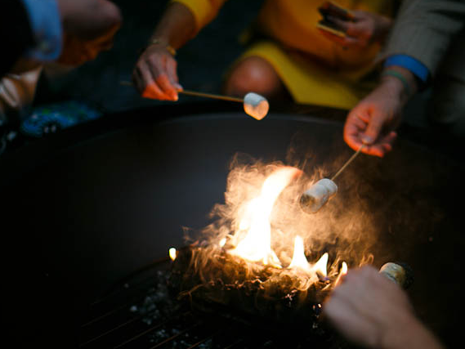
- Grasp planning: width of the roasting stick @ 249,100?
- 0.2 inches
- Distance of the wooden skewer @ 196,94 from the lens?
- 38.5 inches
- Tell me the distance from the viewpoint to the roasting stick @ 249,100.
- 37.3 inches
